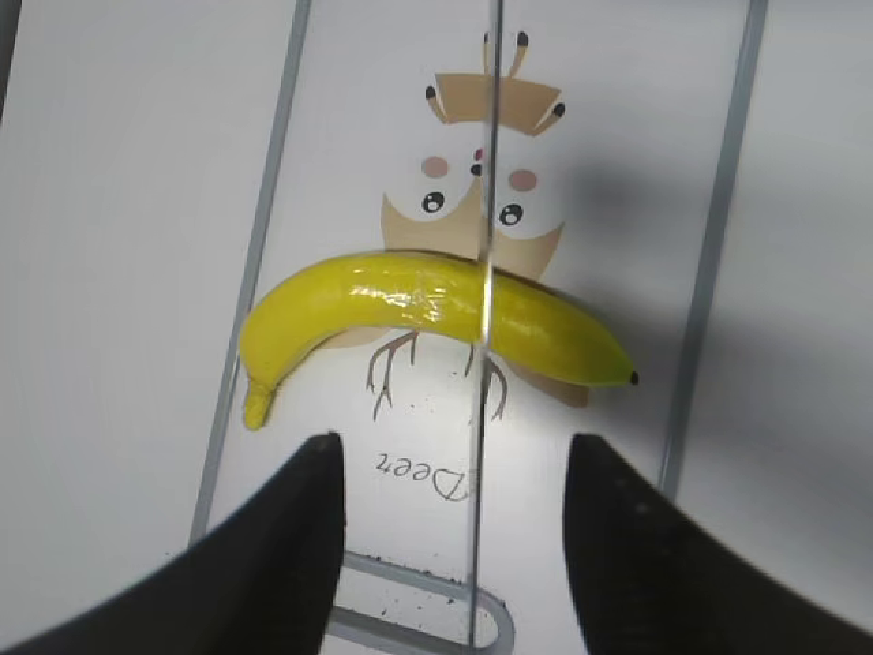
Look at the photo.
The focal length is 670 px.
Assume the gripper stays where it is. Does the blade seen at [495, 30] need to move right to align with it?
A. No B. Yes
A

Is the banana seen at [423, 292] displaced by more than 1 cm from the gripper's pointing axis?
A. Yes B. No
A

Will moving the gripper forward by 30 cm undershoot the banana seen at [423, 292] at the fingertips?
A. Yes B. No
B

To drag the blade seen at [495, 30] across to the banana seen at [423, 292], does it go up or down in the image?
A. down B. up
A

